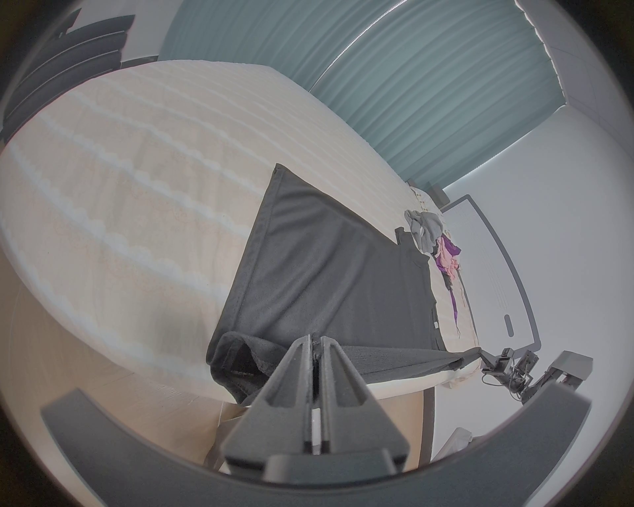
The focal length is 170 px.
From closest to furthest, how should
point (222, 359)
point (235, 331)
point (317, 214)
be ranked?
point (222, 359)
point (235, 331)
point (317, 214)

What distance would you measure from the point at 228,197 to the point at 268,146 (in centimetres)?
17.6

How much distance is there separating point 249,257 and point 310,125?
0.542 meters

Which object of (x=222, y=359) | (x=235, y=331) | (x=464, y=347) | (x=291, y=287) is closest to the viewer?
(x=222, y=359)

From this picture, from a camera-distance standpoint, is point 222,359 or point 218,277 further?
point 218,277

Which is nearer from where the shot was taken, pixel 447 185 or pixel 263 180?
pixel 263 180

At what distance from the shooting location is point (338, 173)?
444 millimetres

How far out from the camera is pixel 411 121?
1.190m

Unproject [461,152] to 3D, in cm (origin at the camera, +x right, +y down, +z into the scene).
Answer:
(151.0, -105.1, 128.2)

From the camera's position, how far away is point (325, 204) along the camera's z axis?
32.1 cm

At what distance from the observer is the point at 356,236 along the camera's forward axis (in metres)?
0.340

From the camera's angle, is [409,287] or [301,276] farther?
[409,287]

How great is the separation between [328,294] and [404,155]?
1.850 meters

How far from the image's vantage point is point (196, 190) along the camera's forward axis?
0.170 m

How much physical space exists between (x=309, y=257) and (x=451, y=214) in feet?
6.000

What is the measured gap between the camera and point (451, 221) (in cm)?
138.0

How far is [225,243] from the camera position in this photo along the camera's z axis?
171mm

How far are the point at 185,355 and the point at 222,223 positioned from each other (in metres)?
0.138

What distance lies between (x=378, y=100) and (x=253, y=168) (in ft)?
5.166

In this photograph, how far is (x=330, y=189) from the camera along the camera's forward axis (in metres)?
0.371

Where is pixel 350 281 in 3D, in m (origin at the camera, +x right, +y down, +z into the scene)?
(0.054, 0.045, 0.268)

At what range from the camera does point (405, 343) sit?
29.4 cm

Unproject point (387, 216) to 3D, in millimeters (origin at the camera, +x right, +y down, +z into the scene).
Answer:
(238, -126, 547)
